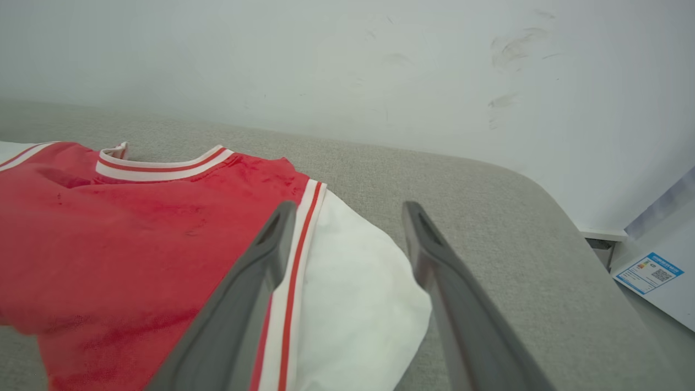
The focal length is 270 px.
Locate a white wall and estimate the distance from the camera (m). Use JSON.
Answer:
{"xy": [348, 64], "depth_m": 0.464}

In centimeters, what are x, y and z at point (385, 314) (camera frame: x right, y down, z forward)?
(2.6, 8.2, 18.5)

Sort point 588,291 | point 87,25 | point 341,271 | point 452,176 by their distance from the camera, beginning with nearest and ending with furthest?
1. point 341,271
2. point 588,291
3. point 452,176
4. point 87,25

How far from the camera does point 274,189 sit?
22.3cm

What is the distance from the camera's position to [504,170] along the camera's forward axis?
384 mm

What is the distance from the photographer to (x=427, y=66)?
0.462m

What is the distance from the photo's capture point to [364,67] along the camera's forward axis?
1.533ft

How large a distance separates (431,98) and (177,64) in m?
0.468

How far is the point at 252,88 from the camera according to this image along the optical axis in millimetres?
497

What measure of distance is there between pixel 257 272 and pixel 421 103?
1.643ft

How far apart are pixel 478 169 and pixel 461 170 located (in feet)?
0.112

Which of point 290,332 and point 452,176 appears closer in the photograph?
point 290,332

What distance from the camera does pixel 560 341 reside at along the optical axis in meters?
0.190

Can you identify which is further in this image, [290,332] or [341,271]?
[341,271]

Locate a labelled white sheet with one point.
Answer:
(651,273)

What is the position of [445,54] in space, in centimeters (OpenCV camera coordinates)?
(16.6, -23.9, 44.8)

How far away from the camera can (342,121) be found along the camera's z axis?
538 mm

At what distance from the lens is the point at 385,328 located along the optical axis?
178 millimetres

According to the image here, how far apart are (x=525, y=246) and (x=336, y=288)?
0.191 m
